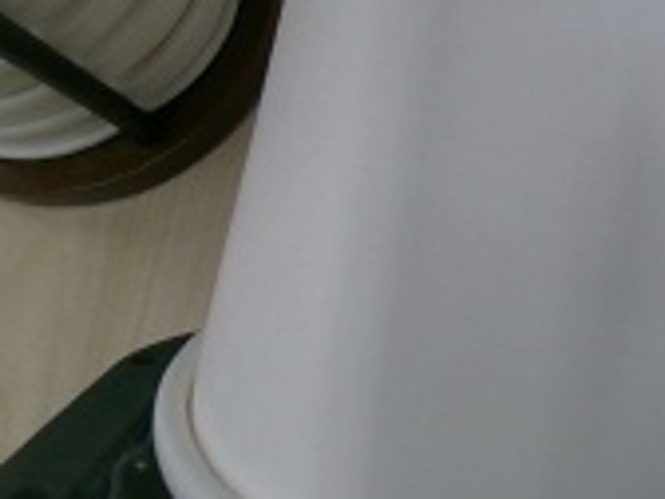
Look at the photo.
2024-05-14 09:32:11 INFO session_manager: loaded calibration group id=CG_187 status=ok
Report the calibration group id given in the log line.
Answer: The calibration group id is CG_187.
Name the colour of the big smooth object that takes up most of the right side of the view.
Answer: White or pale grey
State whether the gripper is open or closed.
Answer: Can't tell from this view
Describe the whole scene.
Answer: A large, smooth, pale object with a rounded rim at its lower end fills most of the view. At the top left there is a ridged white item within a dark brown round frame crossed by a black bar, resting on a light wood-like surface. A dark, angular piece sits at the lower left, partly behind the pale object.
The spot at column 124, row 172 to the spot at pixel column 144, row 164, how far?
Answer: 0.5 cm
